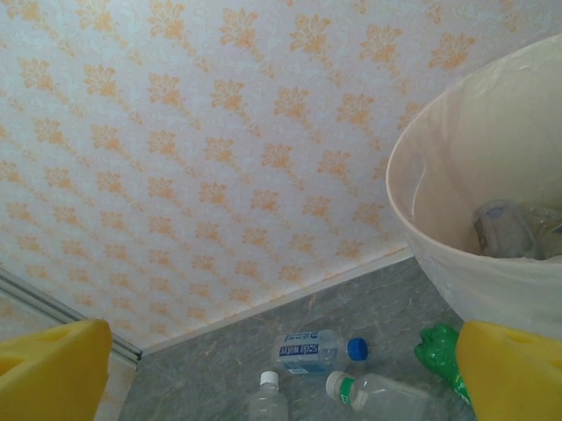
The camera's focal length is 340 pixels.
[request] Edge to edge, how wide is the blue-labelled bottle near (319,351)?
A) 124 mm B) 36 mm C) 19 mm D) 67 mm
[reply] D
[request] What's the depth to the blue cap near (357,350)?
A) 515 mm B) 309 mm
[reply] A
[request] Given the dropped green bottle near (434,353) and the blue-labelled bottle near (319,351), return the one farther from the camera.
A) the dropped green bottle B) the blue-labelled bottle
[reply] B
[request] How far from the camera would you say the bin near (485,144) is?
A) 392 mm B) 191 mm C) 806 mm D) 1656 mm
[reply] A
